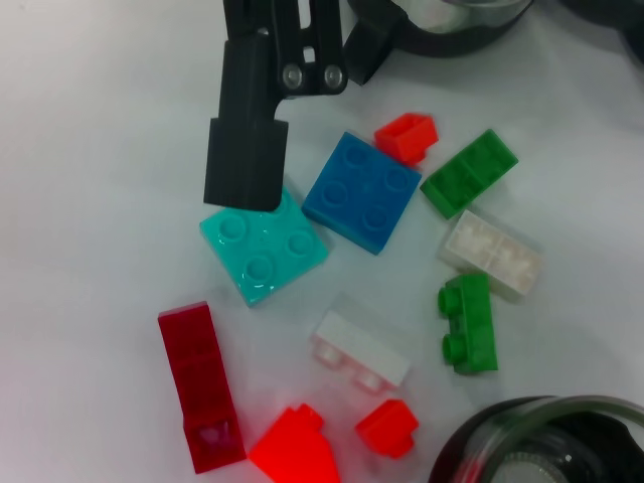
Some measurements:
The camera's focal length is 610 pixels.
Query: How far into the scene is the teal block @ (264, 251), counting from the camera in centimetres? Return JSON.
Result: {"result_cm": 19.9}
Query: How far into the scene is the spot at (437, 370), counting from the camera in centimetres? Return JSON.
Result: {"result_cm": 20.5}
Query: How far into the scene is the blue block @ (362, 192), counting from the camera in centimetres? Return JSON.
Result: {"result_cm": 20.6}
